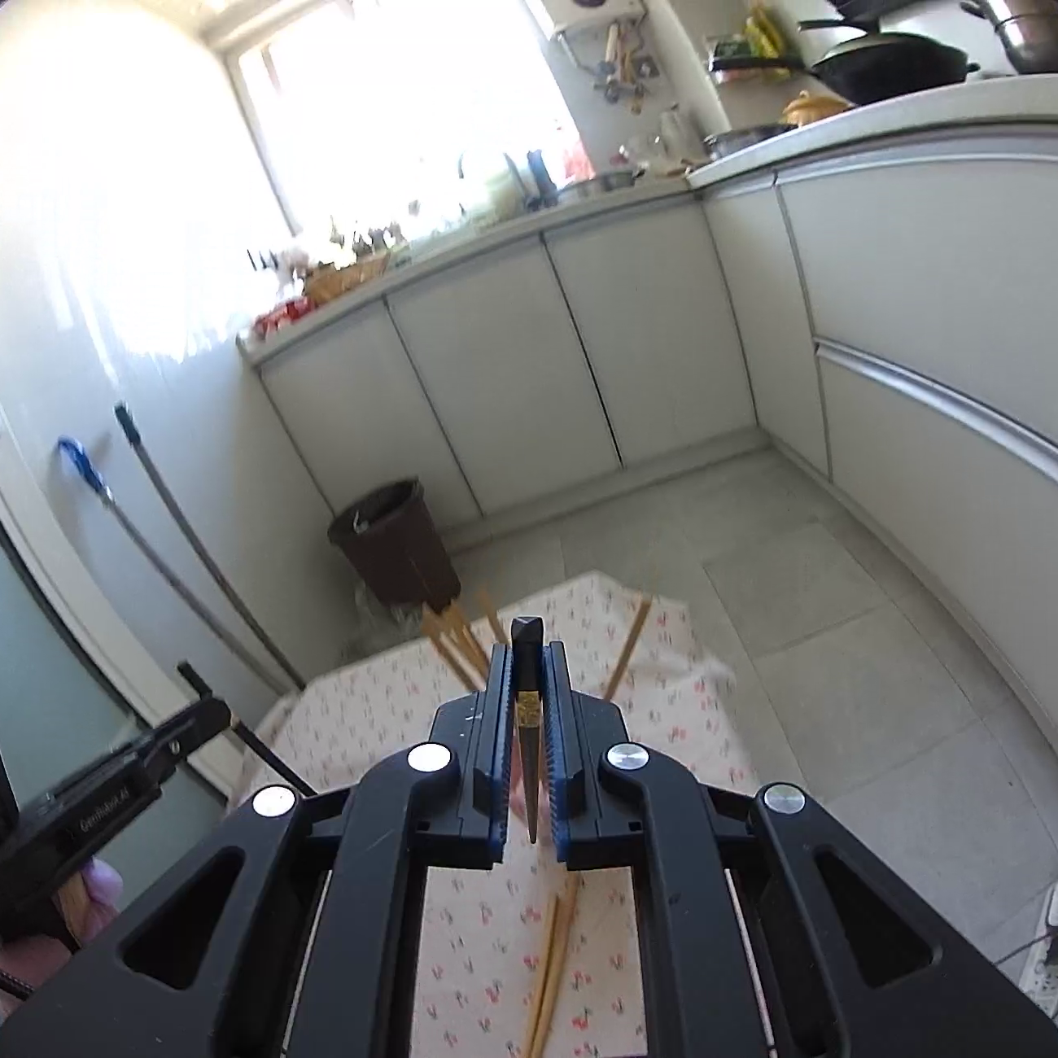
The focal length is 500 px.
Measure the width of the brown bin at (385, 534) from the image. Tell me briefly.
The brown bin at (385, 534) is roughly 8.3 inches across.
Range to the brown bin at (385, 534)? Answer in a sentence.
The brown bin at (385, 534) lies at roughly 42.3 inches from the camera.
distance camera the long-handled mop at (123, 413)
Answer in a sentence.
From the viewpoint of this photo, the long-handled mop at (123, 413) is 22.4 inches away.
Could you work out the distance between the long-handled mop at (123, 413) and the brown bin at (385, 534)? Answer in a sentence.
Taking depth into account, the long-handled mop at (123, 413) and the brown bin at (385, 534) are 24.5 inches apart.
